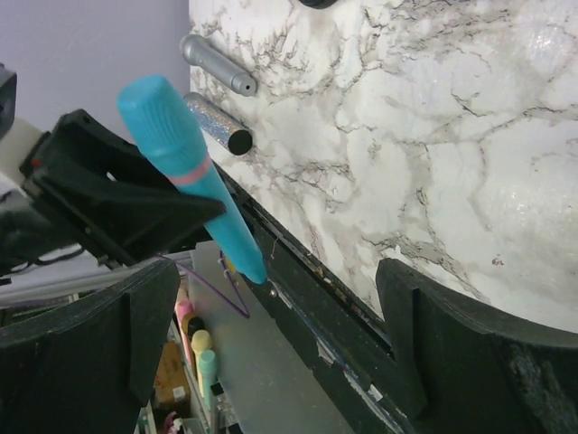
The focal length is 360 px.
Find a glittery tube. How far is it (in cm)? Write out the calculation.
Location: (215, 122)
Edge pixels: (208, 133), (225, 112)
Size in pixels = sqrt((225 - 208)^2 + (133 - 112)^2) = 27 px
Actual size ≈ 4.1 cm
Depth = focal length * actual size / size in pixels = 360 * 4.1 / 27 = 54.7 cm
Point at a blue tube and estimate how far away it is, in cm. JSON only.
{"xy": [161, 124], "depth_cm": 21.7}
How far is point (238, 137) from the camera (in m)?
0.494
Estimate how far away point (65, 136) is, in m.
0.252
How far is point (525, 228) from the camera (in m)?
0.202
